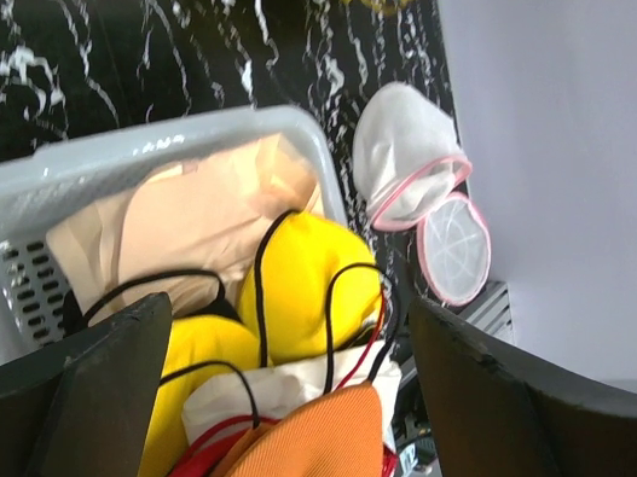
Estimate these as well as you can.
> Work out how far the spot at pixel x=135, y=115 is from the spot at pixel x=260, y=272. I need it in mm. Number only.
178
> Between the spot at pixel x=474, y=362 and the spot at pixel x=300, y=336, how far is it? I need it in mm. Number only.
238
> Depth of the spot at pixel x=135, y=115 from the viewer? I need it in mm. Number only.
362
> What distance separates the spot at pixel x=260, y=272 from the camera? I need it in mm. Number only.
283
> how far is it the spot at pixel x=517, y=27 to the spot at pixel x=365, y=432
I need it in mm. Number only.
656
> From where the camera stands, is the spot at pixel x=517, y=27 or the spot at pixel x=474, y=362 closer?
spot at pixel x=474, y=362
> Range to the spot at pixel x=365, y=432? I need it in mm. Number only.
273
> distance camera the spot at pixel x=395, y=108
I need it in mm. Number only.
533
